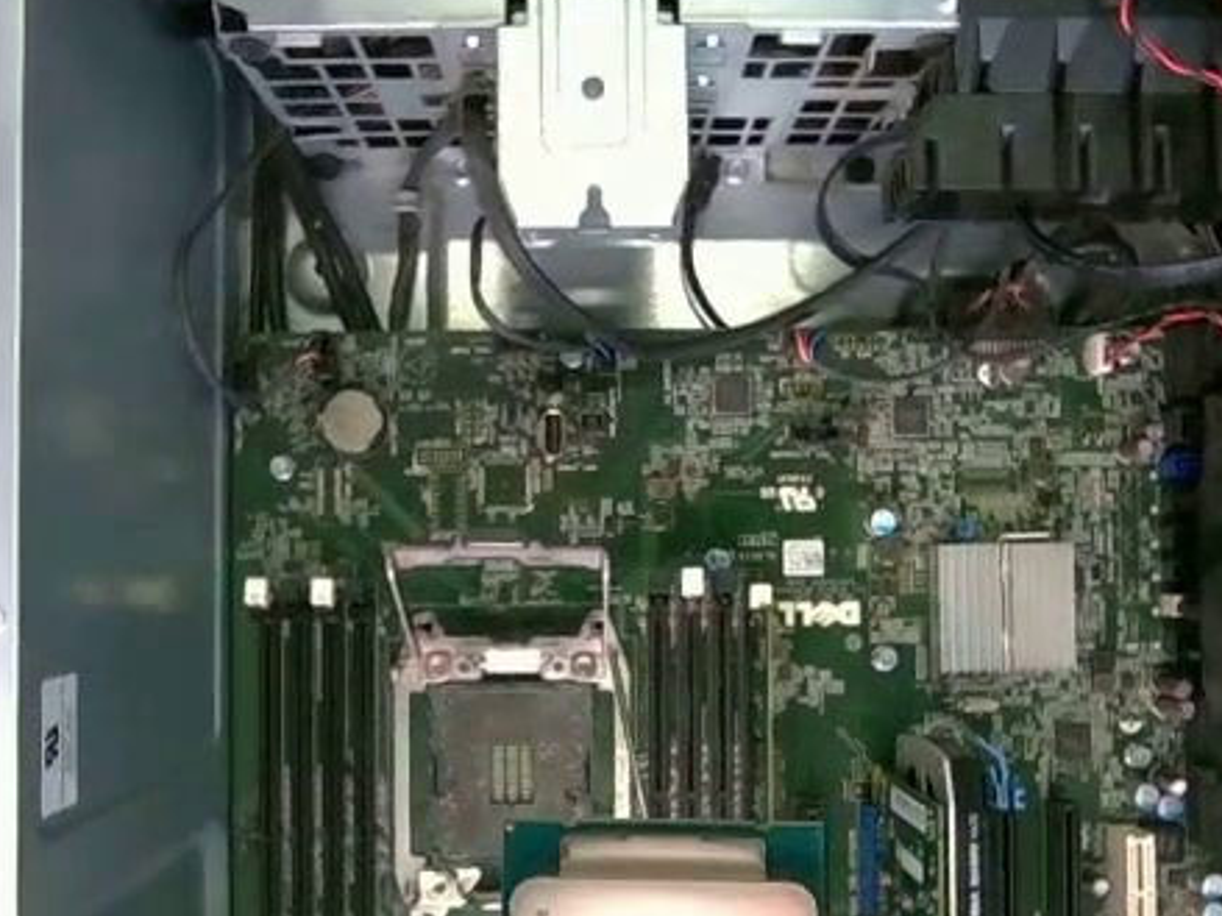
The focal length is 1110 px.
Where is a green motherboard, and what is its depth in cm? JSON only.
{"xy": [766, 583], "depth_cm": 35.9}
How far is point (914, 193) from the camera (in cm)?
29.2
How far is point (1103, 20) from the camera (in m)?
0.281
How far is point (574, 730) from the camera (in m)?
0.354
